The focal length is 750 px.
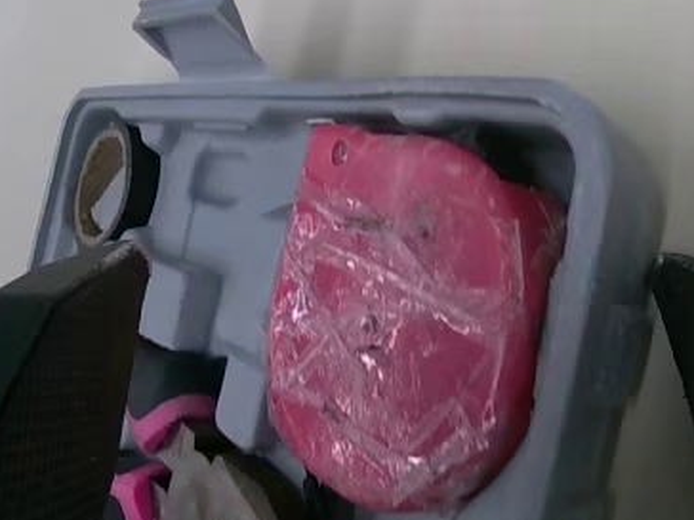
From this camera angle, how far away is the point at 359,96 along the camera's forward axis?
12.7 cm

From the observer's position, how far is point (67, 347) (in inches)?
2.90

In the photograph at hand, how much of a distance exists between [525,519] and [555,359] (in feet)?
0.070

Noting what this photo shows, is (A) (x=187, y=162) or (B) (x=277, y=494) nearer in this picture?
(B) (x=277, y=494)

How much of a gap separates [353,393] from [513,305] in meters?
0.034

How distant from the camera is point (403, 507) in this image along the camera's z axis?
0.108 metres

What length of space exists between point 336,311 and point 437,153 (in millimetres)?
32

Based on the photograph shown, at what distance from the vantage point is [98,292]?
0.083 metres

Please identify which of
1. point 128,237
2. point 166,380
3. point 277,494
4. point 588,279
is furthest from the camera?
point 128,237

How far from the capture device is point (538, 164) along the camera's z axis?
0.109 m

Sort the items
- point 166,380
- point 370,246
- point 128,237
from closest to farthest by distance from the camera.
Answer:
1. point 370,246
2. point 166,380
3. point 128,237

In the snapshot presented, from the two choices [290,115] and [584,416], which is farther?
[290,115]

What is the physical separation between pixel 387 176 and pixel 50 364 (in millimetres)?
63

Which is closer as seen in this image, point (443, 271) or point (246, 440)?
point (443, 271)

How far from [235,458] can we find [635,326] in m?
0.086

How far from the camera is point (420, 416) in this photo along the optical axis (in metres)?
0.106

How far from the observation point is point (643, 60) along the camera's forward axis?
105mm

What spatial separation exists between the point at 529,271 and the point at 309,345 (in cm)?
4.5

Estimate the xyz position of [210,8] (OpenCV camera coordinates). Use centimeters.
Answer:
(-2.7, -4.9, 14.3)

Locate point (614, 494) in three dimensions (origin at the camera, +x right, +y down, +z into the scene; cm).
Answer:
(3.7, 3.2, 10.4)

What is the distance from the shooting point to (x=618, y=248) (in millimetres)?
94

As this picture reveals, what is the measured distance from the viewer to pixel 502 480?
100 mm

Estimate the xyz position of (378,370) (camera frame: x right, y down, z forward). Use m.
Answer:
(0.005, 0.017, 0.114)
